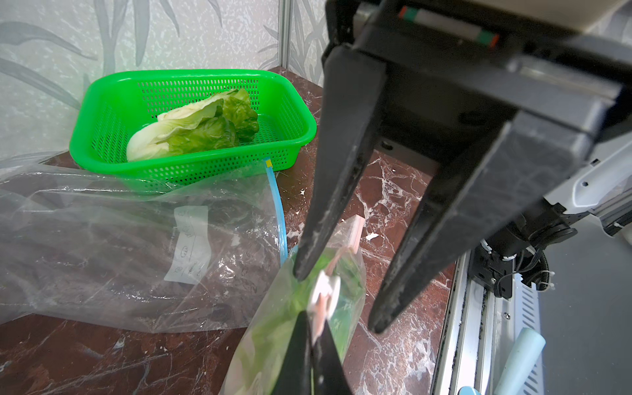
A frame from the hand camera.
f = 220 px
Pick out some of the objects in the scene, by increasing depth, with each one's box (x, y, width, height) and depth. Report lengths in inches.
- light blue cylinder: [494, 328, 52, 67]; 11.7 in
- green lettuce: [126, 100, 97, 62]; 13.7 in
- green lettuce: [166, 117, 72, 38]; 13.7 in
- green plastic basket: [70, 69, 246, 116]; 16.5 in
- green lettuce: [158, 89, 101, 53]; 16.7 in

